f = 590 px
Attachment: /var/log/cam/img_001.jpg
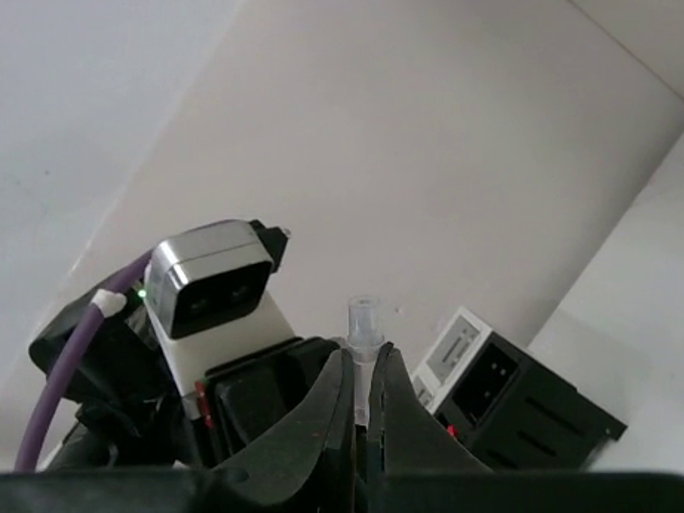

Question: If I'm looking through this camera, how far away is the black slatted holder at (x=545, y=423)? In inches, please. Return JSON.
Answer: {"result_in": 20.9}

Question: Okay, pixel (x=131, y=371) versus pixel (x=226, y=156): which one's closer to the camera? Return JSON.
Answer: {"result": "pixel (x=131, y=371)"}

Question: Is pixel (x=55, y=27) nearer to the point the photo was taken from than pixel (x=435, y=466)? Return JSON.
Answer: {"result": false}

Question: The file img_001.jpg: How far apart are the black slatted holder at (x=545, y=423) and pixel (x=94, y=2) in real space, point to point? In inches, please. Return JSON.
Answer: {"result_in": 27.5}

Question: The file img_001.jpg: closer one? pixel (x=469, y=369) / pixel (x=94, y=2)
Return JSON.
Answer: {"result": "pixel (x=469, y=369)"}

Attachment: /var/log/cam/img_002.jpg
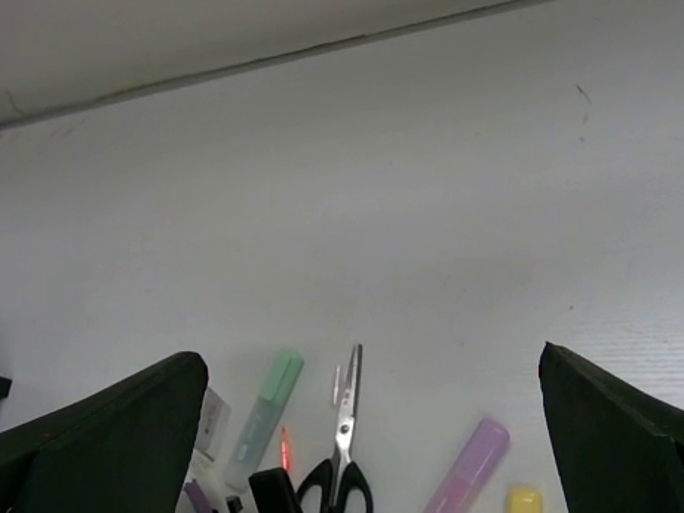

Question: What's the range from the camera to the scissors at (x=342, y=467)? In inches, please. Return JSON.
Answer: {"result_in": 17.4}

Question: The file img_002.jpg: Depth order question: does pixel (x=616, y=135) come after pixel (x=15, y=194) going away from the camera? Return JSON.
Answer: {"result": false}

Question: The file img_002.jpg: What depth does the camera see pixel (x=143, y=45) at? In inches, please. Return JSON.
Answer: {"result_in": 28.7}

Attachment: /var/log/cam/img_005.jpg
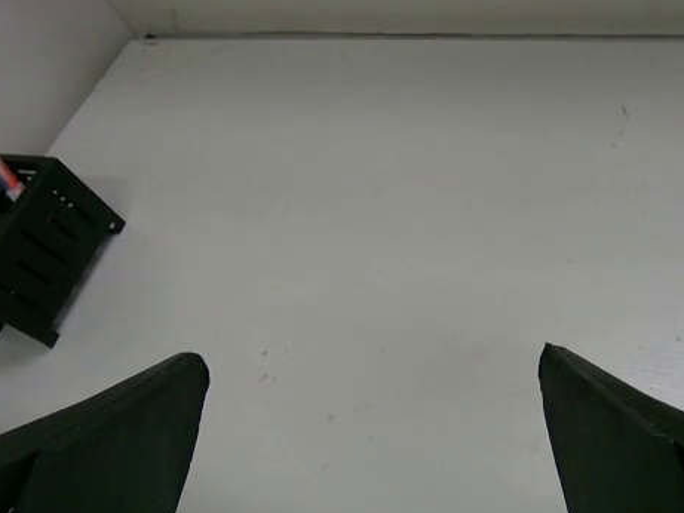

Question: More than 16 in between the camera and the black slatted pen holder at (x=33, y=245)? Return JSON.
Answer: {"result": true}

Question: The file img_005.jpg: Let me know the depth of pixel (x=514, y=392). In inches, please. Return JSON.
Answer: {"result_in": 20.1}

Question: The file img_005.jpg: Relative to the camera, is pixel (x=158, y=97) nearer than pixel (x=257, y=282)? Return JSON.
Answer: {"result": false}

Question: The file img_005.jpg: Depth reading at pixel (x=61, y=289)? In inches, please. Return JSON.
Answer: {"result_in": 28.7}

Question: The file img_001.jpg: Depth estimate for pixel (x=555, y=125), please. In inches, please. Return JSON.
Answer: {"result_in": 30.5}

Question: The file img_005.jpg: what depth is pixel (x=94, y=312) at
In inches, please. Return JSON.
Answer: {"result_in": 28.9}

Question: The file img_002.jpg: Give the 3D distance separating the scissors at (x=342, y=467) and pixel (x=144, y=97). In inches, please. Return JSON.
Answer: {"result_in": 21.4}

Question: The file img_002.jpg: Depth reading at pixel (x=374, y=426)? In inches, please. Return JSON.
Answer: {"result_in": 17.8}

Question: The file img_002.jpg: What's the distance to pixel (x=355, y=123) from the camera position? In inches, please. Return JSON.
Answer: {"result_in": 23.7}

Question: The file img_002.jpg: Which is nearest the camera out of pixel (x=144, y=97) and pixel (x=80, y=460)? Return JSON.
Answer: {"result": "pixel (x=80, y=460)"}

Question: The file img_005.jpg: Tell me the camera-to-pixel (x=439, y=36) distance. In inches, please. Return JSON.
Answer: {"result_in": 32.2}

